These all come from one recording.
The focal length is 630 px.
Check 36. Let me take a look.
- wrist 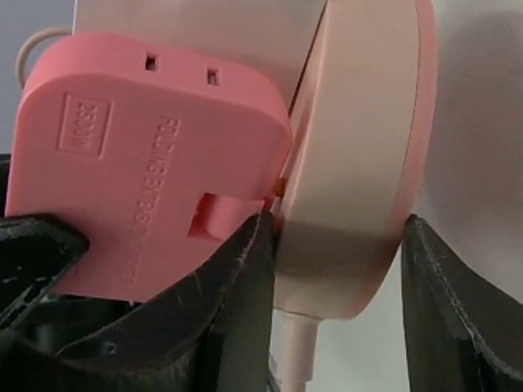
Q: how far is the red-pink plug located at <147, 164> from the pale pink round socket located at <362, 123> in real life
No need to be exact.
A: 2 inches
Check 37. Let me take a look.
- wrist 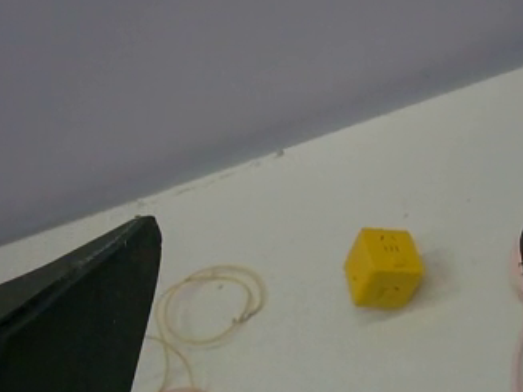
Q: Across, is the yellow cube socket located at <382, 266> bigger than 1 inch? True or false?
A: true
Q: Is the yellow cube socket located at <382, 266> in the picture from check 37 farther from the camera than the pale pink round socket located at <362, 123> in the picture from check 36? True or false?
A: true
